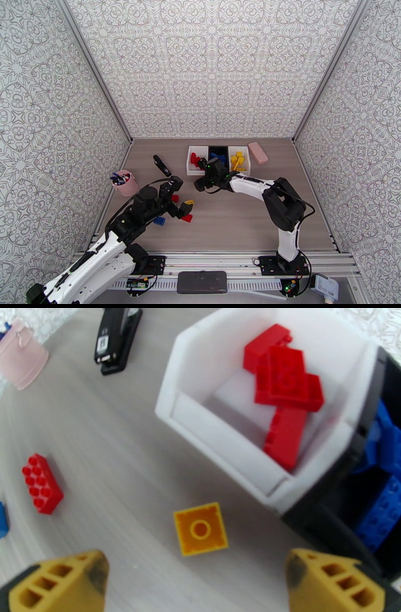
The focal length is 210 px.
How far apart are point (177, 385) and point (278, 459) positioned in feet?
0.283

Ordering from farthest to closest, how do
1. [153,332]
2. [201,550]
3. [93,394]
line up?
[153,332] → [93,394] → [201,550]

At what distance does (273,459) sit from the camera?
0.446 feet

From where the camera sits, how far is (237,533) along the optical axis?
154 mm

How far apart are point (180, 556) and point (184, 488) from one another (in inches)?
2.16

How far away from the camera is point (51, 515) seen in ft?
0.576

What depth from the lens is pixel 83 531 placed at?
0.167 metres

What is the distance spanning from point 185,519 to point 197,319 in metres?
0.248

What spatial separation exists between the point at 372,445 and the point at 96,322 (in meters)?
0.427

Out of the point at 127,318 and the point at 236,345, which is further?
the point at 127,318

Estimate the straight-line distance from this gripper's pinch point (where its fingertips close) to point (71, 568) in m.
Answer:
0.061

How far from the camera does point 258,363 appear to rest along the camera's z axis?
16.9 cm

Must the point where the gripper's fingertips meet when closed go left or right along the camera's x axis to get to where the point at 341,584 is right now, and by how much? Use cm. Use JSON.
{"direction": "right", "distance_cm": 5.6}

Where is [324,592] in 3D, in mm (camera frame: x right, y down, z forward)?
(46, 47, 53)

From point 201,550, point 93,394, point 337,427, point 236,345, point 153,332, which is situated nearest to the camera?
point 337,427

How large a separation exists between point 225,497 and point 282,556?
0.068m

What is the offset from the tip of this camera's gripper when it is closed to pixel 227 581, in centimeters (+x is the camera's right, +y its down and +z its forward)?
(2.0, 4.5, 5.3)

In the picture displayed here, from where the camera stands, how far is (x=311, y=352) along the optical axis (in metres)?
0.178

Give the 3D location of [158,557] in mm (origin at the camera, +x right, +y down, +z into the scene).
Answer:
(-32, 77, 155)

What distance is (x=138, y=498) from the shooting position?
0.561 feet

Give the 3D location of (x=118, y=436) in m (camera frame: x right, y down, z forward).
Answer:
(-0.078, -0.025, 0.191)

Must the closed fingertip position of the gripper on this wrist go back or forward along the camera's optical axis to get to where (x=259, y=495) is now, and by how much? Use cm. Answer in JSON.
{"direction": "forward", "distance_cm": 4.1}

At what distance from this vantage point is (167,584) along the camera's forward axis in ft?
0.484

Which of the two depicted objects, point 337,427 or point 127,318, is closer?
point 337,427

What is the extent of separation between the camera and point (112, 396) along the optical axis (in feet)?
0.679

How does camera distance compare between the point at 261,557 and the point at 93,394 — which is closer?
the point at 261,557

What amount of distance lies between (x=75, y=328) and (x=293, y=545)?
47.4cm
